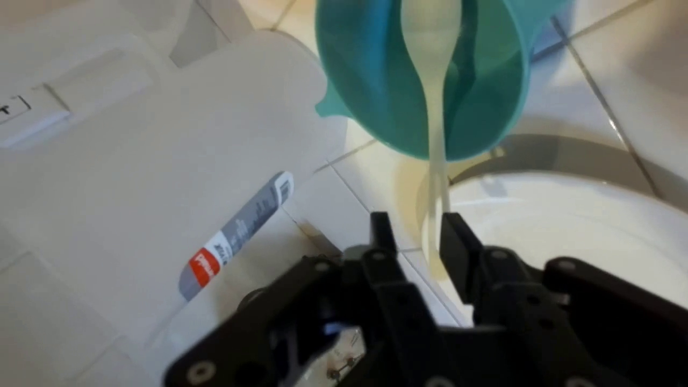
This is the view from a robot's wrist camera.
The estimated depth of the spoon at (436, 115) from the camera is 188 millimetres.
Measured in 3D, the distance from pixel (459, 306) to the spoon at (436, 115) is 218 millimetres.
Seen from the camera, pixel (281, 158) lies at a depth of 272 millimetres.
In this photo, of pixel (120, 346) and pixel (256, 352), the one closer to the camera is pixel (256, 352).
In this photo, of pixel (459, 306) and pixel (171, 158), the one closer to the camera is pixel (171, 158).
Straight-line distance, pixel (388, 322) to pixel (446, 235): 86 millimetres.
